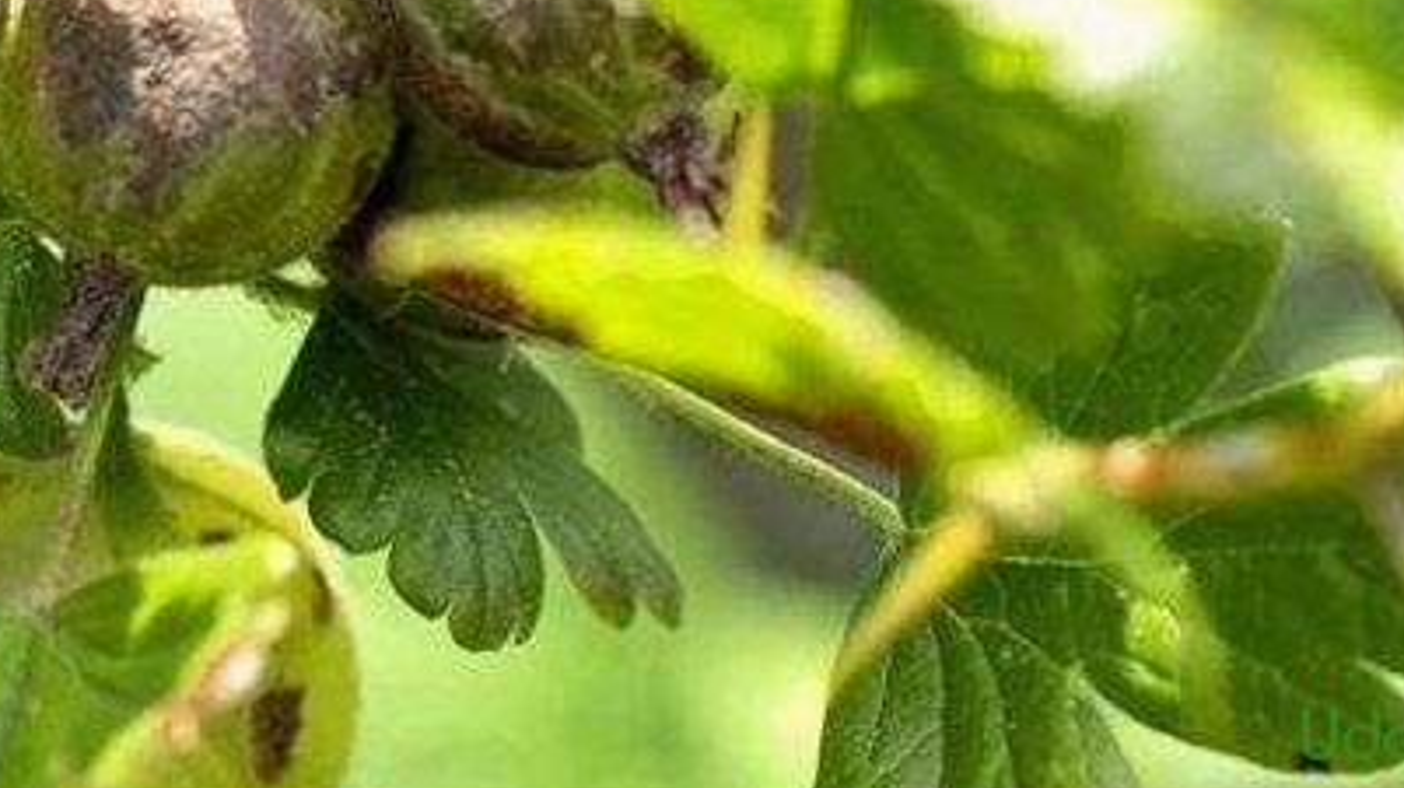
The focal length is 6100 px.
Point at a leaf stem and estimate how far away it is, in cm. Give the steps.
Position in the image: (761, 446)
Edge pixels: (607, 362), (905, 527)
Span in the image = √((905 - 607)² + (527 - 362)²) = 341 px
Actual span ≈ 1.4 cm
Depth = focal length · actual span / span in the image = 6100 · 1.4 / 341 = 25.0 cm
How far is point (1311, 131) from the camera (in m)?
0.171
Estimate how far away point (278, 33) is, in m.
0.235
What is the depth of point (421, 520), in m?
0.254
